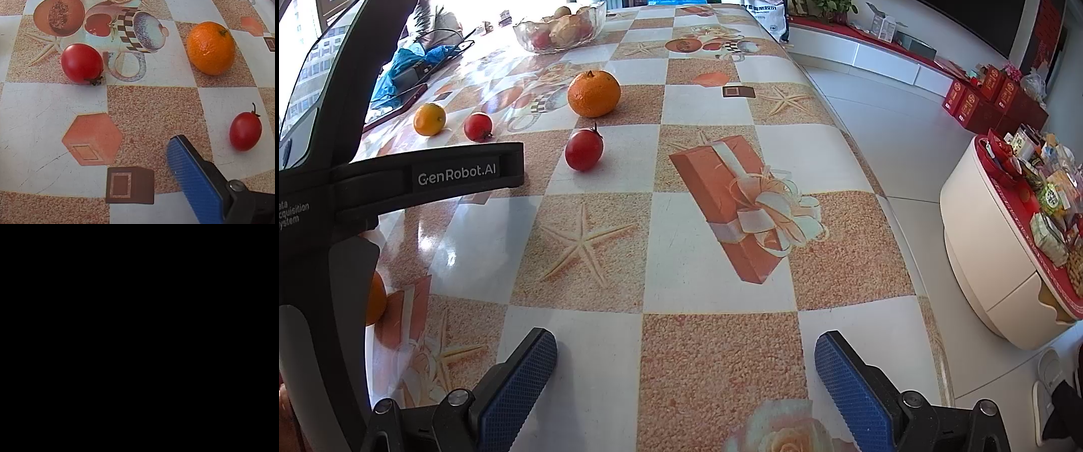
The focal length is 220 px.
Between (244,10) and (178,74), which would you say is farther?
(244,10)

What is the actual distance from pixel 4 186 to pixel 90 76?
7.6cm

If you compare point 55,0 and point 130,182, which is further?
point 55,0

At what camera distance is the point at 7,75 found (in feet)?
0.392

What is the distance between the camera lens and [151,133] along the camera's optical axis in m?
0.127

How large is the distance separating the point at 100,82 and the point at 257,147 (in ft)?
0.388

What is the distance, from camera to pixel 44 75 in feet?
0.415

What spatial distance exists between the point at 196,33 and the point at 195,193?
101 mm

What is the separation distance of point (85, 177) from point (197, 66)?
103 millimetres

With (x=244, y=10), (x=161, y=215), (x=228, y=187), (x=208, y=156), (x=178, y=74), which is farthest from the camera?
(x=244, y=10)

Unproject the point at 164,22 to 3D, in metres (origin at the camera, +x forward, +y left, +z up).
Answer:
(0.175, -0.025, 0.072)

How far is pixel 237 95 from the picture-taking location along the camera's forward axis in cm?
15.7

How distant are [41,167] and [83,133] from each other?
29mm

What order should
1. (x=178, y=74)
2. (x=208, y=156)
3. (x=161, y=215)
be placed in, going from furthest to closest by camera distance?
1. (x=178, y=74)
2. (x=208, y=156)
3. (x=161, y=215)

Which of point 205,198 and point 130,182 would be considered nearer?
point 205,198

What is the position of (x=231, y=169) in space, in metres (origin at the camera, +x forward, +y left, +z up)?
(0.130, -0.061, -0.037)

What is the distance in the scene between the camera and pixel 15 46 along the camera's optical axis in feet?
0.428

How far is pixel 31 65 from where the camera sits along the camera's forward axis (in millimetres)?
127

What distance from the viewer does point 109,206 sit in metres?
0.104

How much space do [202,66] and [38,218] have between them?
0.133m

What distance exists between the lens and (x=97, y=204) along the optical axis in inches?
4.06

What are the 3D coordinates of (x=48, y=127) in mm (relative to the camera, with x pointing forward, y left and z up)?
(114, 47, -9)

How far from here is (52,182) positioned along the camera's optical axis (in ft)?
0.334
